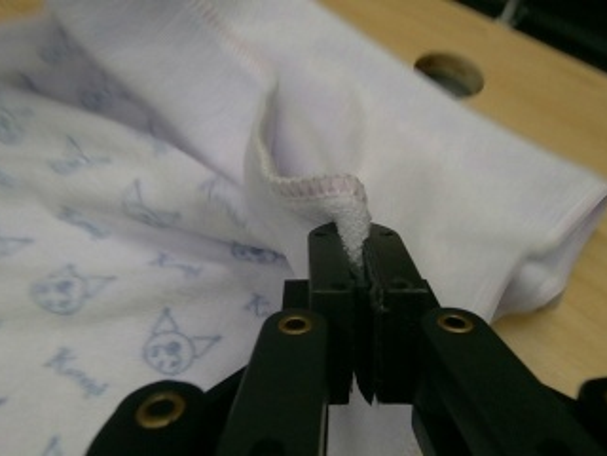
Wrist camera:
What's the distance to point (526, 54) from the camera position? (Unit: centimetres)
around 30.5 cm
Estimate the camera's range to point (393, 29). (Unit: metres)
around 0.306 m
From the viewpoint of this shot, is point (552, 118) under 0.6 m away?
yes
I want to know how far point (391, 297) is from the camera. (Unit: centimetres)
around 7.5 cm
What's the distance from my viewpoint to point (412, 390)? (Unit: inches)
around 3.0 in
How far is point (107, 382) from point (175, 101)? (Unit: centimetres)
around 12.8 cm
